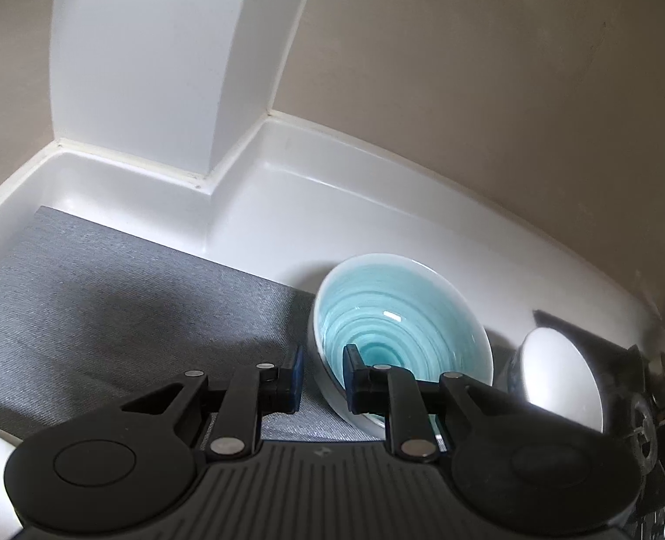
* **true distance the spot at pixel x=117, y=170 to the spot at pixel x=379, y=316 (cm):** 21
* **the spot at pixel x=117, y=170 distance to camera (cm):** 19
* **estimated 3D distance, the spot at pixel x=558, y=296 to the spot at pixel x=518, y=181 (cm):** 19
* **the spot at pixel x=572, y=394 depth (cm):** 21
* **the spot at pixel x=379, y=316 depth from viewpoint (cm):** 21
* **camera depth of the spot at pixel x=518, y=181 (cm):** 33
